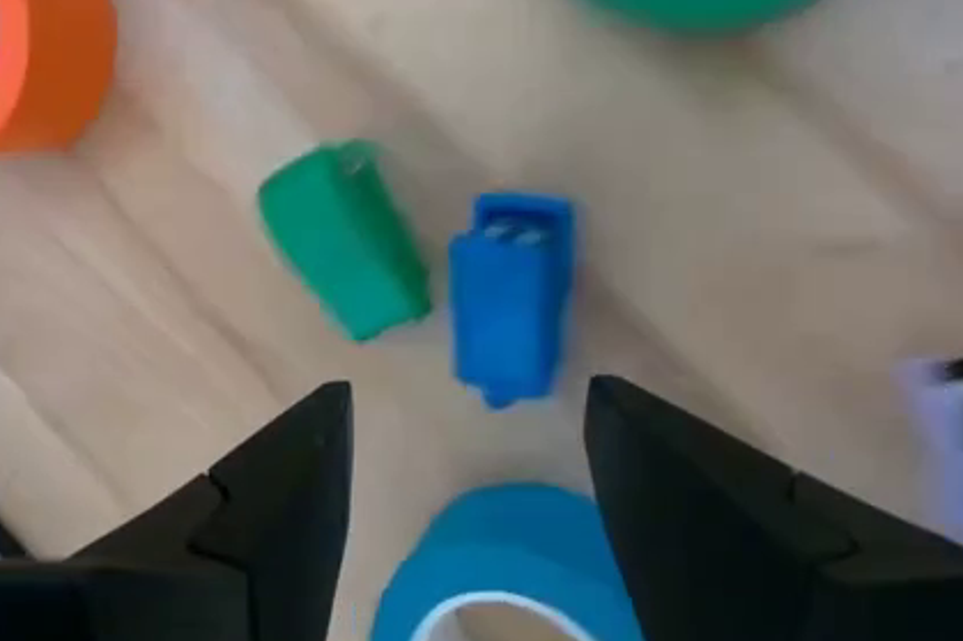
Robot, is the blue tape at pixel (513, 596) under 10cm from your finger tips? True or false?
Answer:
true
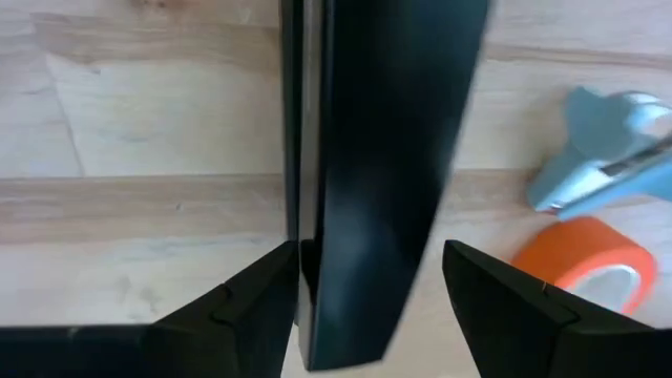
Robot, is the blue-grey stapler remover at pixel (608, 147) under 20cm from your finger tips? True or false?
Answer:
true
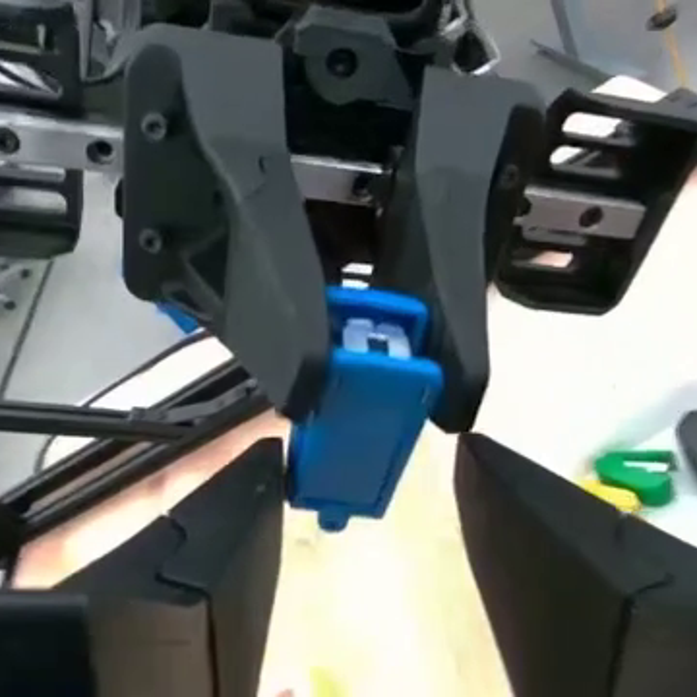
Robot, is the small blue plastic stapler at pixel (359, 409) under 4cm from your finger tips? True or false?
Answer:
true
